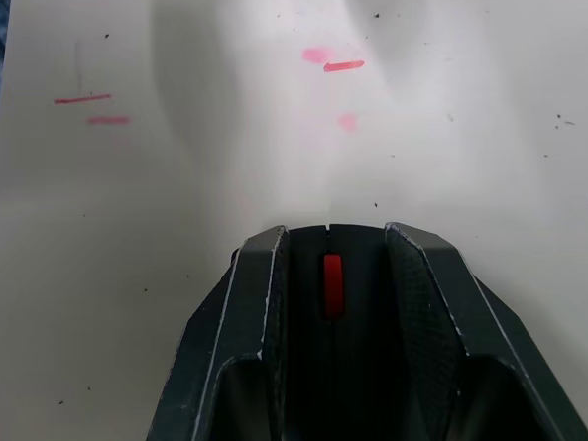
**Question:** What is the direct line distance between the spot at pixel (421, 193) and the red wheel near (330, 280) in meters? Number only.
**Answer:** 0.046

**Question:** Check whether the distance from the camera to the red wheel near (330, 280) is below 0.05 meters.
**Answer:** No.

**Question:** camera to the spot at pixel (321, 41) distance pls
(in meters) Number only.
**Answer:** 0.134

